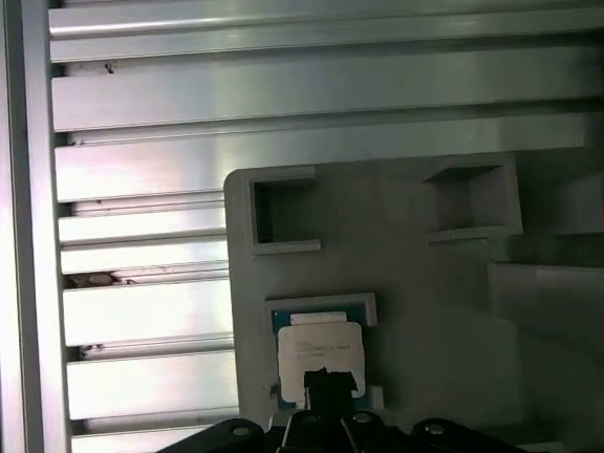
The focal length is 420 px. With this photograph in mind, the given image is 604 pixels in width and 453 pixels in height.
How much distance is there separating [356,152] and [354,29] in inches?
2.83

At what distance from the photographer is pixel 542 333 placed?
0.23m

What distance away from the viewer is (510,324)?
0.23 metres

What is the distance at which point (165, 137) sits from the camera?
9.22 inches

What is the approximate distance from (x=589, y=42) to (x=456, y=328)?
0.19 meters

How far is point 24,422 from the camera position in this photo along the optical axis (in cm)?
22.2

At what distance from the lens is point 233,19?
9.35 inches

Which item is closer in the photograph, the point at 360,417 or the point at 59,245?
the point at 360,417

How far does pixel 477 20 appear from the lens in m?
0.24

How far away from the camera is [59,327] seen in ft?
0.74

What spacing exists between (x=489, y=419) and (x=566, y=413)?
0.144 feet

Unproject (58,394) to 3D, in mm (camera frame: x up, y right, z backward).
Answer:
(-92, -133, -224)

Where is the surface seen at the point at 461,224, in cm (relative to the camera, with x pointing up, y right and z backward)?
(0.1, 8.8, -22.7)

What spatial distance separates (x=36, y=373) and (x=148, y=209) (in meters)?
0.11

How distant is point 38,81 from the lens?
0.23m

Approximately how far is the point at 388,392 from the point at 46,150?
23.2 centimetres

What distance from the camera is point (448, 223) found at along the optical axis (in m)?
0.23

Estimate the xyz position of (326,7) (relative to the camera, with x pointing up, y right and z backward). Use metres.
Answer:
(0.126, 0.014, -0.239)

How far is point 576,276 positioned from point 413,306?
84 mm

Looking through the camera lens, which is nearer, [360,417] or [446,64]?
[360,417]

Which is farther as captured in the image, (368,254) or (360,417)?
(368,254)
